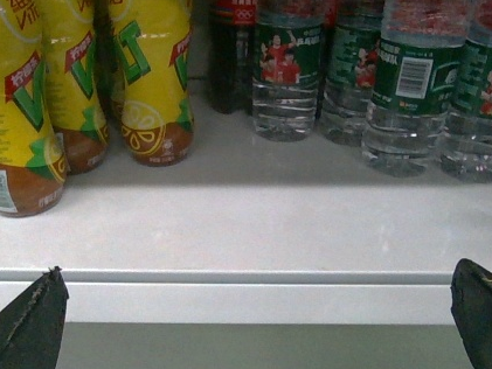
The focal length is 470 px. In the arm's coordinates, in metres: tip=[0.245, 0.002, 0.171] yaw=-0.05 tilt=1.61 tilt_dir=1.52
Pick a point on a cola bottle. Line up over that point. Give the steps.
Cola bottle: pixel (233, 11)
Going straight down, the gripper lands: below the image
Offset right in the image: about 0.015 m
Offset up in the image: about 0.420 m
Image right, in the arm's axes = (cos(yaw), sin(yaw)) = (cos(-0.05), sin(-0.05)) = (0.999, -0.050)
Image up, in the arm's axes = (-sin(yaw), cos(yaw)) = (0.050, 0.999)
Move = offset right * image right + offset up * image up = 0.015 * (0.999, -0.050) + 0.420 * (0.050, 0.999) = (0.036, 0.419) m
Goal = tip + move = (0.245, 0.002) + (0.036, 0.419) = (0.281, 0.421) m
Length of the move = sqrt(0.036^2 + 0.419^2) = 0.421 m
Lined up before the move (within 0.02 m)? 0.421 >= 0.02, so no
